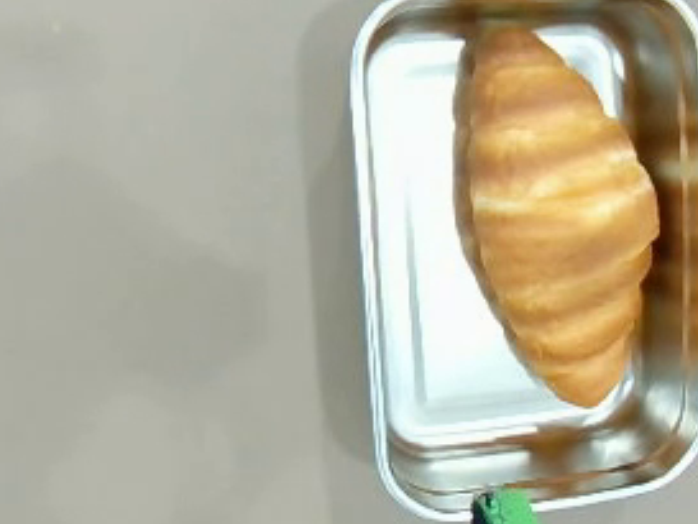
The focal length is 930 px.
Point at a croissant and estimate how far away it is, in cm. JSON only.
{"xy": [553, 187], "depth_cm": 30.4}
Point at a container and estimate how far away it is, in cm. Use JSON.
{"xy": [466, 423], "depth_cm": 36.9}
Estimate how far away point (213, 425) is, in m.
0.369
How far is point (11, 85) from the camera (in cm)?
34.3
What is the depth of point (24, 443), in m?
0.370
